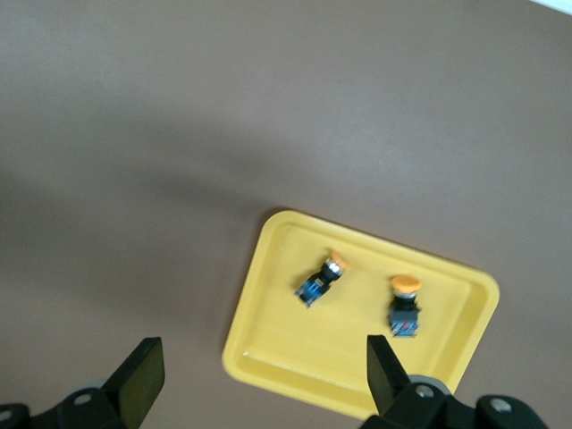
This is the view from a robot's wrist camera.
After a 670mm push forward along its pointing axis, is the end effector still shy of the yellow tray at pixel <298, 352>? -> No
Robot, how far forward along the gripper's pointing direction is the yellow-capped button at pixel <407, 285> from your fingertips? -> The yellow-capped button at pixel <407, 285>: 11.3in.
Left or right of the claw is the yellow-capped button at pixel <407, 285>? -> I'm going with right.
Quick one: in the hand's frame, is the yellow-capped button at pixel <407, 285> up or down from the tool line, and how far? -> Shift 2.6in down.
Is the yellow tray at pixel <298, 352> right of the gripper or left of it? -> Right, judging by the image.
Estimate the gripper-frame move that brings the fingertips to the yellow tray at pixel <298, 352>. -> Shift 1.2in right, 7.3in down and 13.1in forward.
